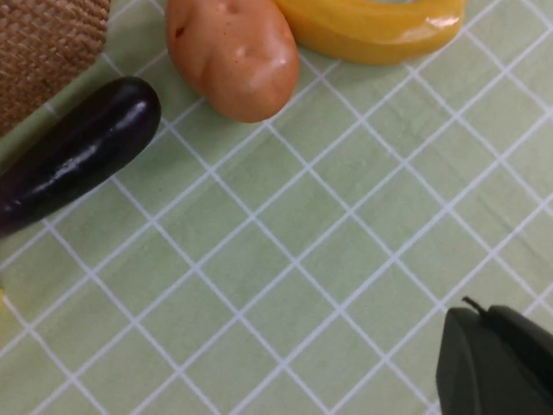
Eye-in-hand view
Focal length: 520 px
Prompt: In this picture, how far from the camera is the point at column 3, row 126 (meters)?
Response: 0.313

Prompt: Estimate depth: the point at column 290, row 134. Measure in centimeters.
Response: 33.5

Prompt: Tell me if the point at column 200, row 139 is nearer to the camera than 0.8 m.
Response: yes

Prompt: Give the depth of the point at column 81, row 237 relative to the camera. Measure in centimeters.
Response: 31.4

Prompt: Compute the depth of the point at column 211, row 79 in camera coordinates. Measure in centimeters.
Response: 28.3

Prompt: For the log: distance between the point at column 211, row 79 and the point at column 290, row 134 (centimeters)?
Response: 7.2

